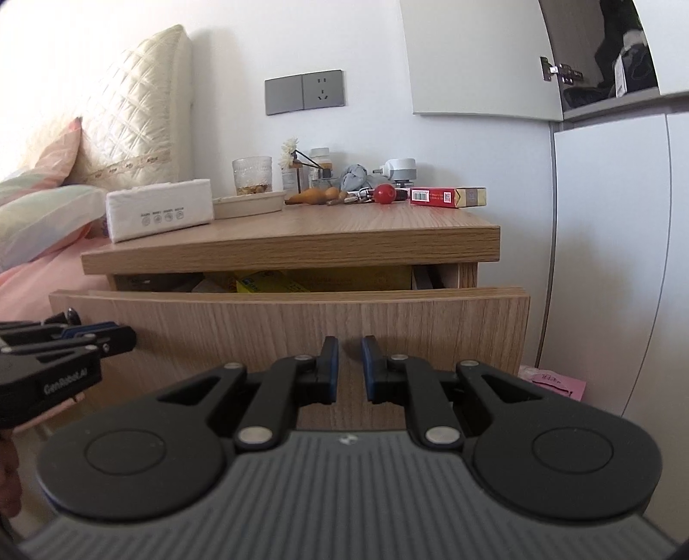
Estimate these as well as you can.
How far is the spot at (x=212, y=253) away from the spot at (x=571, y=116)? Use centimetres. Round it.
71
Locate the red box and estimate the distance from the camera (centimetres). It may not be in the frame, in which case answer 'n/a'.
(x=448, y=197), 33 cm
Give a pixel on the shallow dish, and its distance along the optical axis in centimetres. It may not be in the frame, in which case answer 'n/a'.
(x=249, y=203), 43 cm
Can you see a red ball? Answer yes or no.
Yes.
